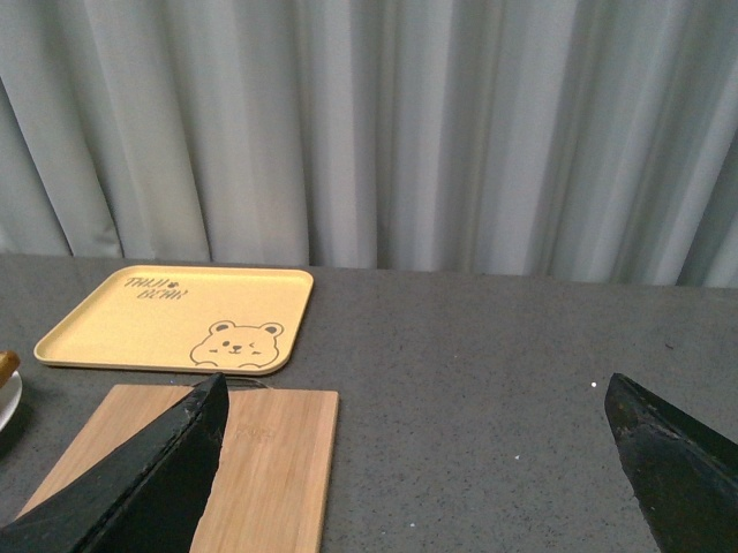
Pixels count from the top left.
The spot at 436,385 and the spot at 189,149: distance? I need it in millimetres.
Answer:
485 mm
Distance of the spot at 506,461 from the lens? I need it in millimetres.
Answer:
415 mm
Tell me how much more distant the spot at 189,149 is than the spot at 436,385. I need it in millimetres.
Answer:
167 mm
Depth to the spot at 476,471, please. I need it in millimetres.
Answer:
405 mm
